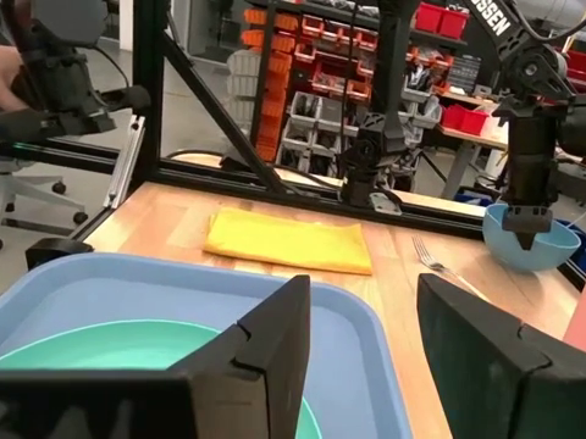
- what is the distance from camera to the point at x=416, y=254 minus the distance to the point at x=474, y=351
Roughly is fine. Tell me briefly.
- About 54 cm.
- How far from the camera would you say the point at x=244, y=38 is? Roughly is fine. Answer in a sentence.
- I'd say 256 cm.
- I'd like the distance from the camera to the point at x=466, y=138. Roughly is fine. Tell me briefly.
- About 216 cm from the camera.
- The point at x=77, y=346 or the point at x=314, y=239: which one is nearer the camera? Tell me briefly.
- The point at x=77, y=346, it seems.
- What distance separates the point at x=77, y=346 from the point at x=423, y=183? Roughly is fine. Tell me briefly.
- Approximately 355 cm.
